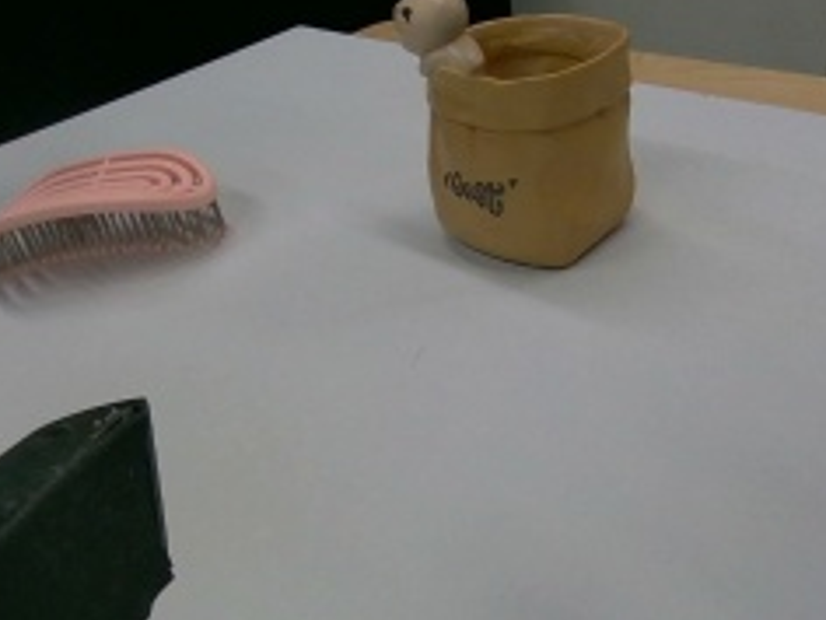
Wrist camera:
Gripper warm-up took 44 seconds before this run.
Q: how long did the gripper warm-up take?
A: The gripper warm-up took 44 seconds.
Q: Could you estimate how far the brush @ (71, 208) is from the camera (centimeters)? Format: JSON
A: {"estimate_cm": 35.8}
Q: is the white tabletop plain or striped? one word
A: Plain
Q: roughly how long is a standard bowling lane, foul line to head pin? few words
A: About 60 feet
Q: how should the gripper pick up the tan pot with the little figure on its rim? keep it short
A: Grip the body gently, avoid the figure
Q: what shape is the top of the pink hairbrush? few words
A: Curved and rounded
